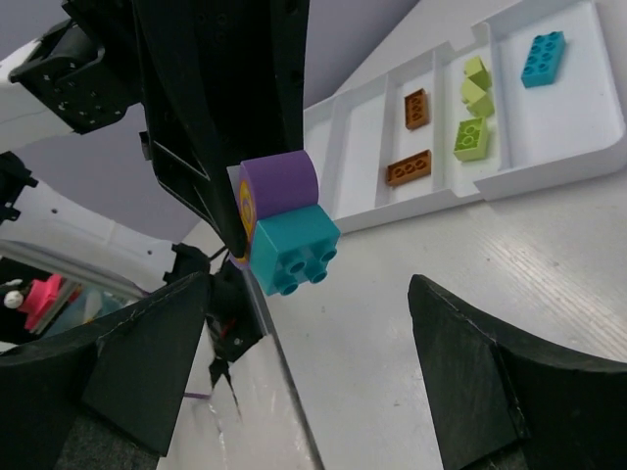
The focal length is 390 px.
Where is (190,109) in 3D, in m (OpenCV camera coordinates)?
(-0.057, -0.054, 0.166)

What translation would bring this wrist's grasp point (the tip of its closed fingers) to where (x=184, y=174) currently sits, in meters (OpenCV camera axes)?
(-0.066, -0.049, 0.052)

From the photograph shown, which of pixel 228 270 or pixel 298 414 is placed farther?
pixel 228 270

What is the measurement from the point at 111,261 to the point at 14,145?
19.8cm

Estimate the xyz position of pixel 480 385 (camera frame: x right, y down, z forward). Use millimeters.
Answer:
(33, 32, 79)

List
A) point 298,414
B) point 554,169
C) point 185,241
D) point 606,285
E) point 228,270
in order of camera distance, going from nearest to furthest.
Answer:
1. point 606,285
2. point 554,169
3. point 298,414
4. point 228,270
5. point 185,241

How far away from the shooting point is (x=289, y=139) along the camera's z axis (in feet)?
0.64

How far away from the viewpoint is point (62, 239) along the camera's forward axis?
0.44 metres

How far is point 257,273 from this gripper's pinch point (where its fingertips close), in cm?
3.2

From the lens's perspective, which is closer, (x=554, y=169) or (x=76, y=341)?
(x=76, y=341)

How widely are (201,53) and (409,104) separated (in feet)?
1.48

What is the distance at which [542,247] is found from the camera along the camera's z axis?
14.63 inches

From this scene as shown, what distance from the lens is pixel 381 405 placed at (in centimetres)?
40.5

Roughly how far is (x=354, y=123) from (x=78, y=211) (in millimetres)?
435

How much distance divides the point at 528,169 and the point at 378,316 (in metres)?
0.23

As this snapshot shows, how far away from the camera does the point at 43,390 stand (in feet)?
0.20

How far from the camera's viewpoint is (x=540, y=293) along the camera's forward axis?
1.163ft

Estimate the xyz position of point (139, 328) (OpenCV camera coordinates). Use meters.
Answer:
(-0.045, 0.024, 0.094)

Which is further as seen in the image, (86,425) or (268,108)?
(268,108)

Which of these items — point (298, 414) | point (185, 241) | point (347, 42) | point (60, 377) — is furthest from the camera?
point (185, 241)

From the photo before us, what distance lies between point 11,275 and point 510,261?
60.96 inches

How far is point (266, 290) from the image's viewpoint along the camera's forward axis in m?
0.17

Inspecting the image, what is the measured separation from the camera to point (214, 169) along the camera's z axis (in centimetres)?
17.1

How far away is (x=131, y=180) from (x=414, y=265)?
593 mm

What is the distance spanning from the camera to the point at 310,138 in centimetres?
73.4

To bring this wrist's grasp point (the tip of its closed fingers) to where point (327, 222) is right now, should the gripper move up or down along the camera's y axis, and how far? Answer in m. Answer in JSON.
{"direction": "up", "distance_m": 0.023}

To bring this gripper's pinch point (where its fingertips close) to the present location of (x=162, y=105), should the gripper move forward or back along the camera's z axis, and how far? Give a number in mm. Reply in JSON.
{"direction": "forward", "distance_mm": 32}
